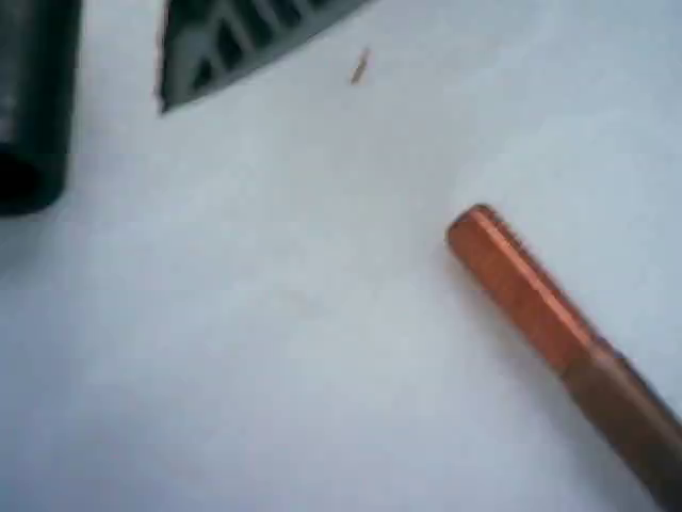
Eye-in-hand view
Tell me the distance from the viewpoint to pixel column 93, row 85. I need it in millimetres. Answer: 70 mm
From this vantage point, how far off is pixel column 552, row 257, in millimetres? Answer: 76 mm
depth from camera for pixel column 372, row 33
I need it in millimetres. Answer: 82 mm
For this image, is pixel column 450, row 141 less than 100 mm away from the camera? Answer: yes
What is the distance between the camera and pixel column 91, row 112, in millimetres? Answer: 68 mm
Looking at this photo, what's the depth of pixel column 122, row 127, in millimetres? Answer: 69 mm
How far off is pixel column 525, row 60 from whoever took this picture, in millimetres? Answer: 88 mm
